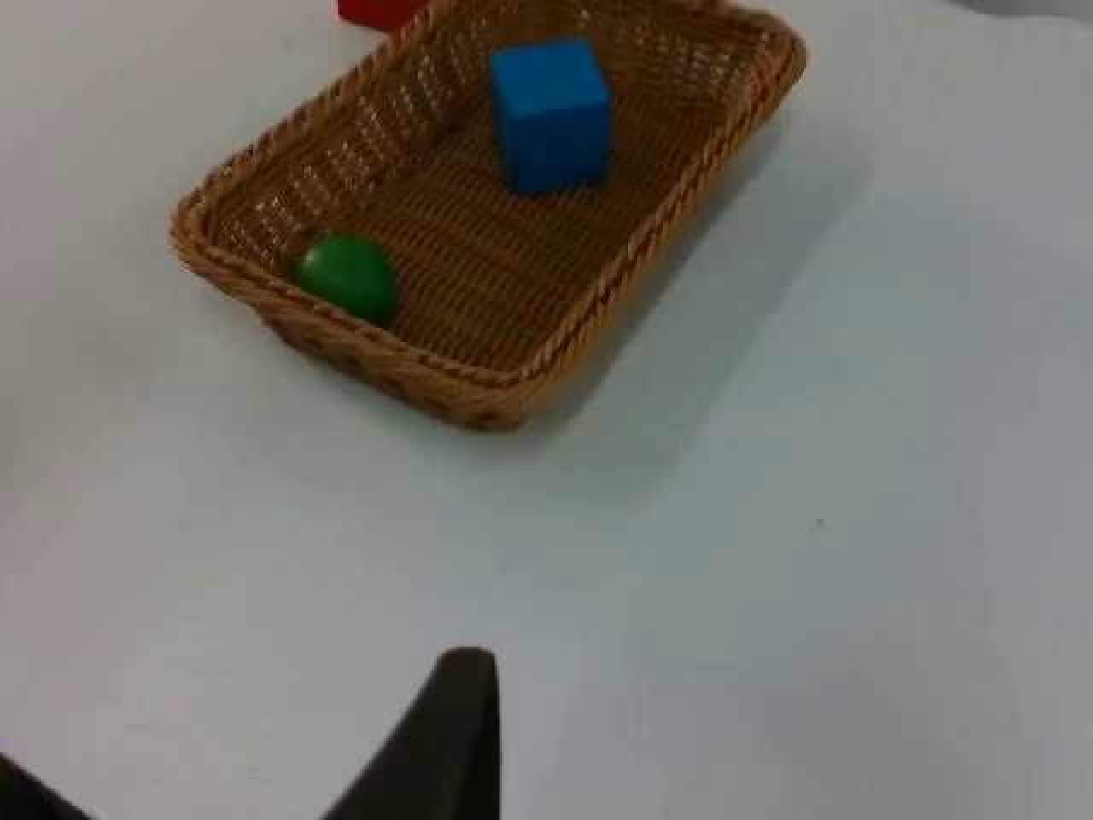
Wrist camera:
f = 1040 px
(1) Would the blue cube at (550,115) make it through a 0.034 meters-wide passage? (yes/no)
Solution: No
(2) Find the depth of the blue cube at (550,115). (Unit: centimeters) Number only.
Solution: 49.6
